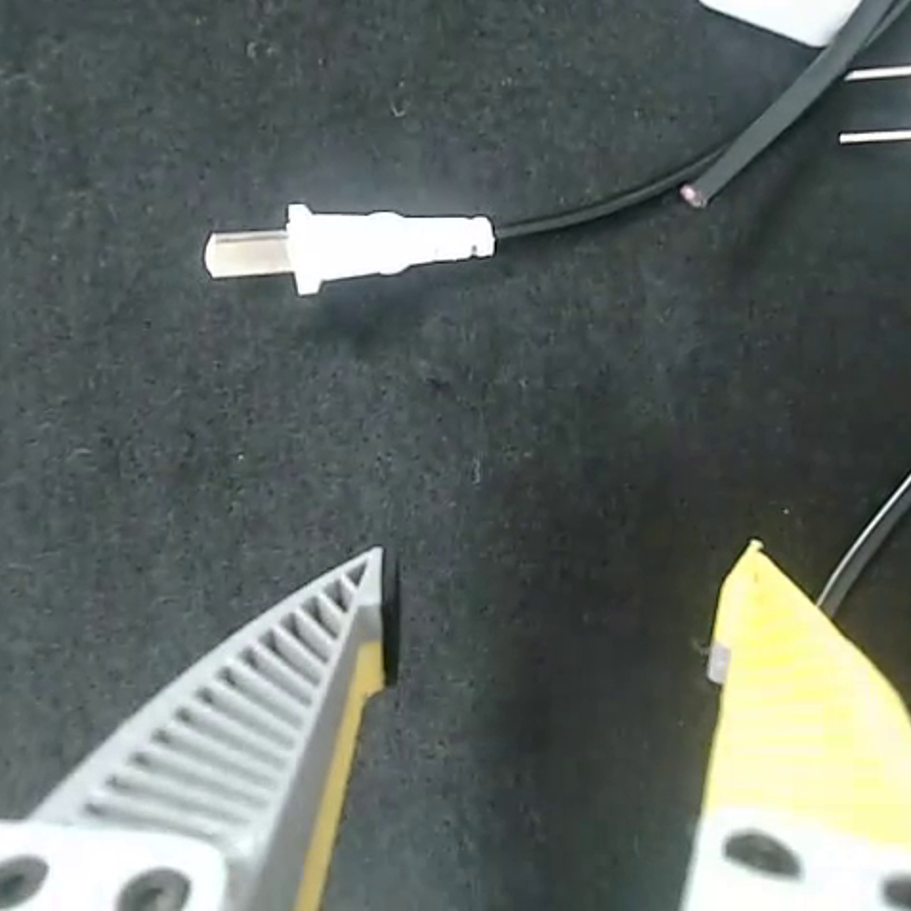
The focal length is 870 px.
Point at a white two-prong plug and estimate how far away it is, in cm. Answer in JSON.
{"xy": [352, 243], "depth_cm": 16.4}
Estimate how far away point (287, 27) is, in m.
0.181
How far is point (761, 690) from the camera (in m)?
0.098
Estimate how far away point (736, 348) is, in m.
0.168
